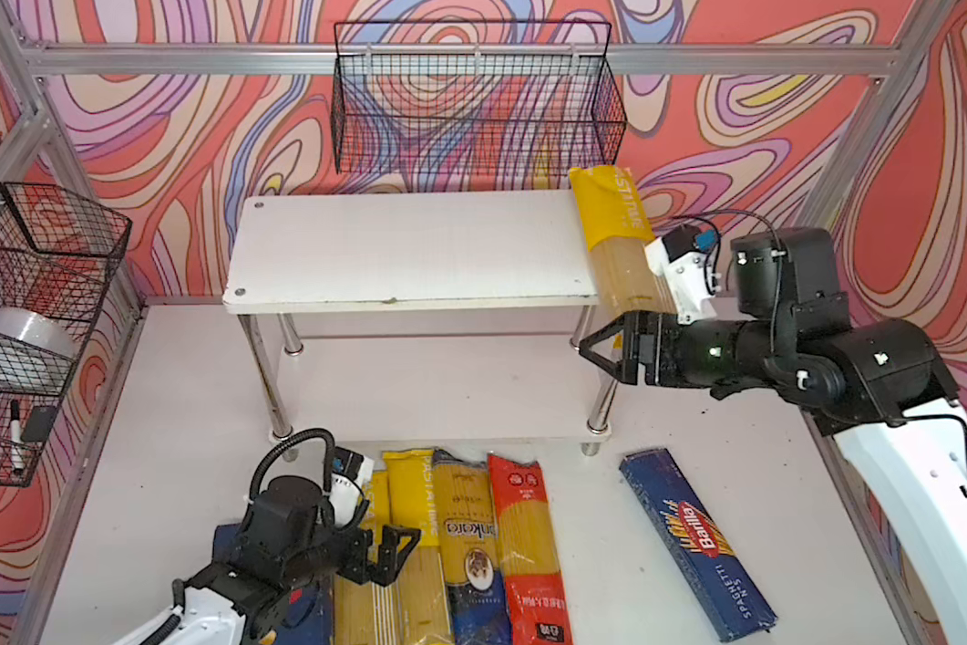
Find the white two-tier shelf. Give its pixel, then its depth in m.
(501, 251), 0.802 m
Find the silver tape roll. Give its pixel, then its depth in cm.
(25, 331), 74.8 cm
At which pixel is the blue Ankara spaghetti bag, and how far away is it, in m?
(474, 532), 0.913 m
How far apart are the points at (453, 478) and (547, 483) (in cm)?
14.3
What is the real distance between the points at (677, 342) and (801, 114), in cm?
65.8
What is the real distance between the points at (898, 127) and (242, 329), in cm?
96.1
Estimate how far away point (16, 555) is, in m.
0.922
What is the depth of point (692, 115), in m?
1.021
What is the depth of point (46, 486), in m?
0.990
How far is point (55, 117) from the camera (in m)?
0.976
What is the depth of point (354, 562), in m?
0.759
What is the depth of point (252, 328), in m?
0.791
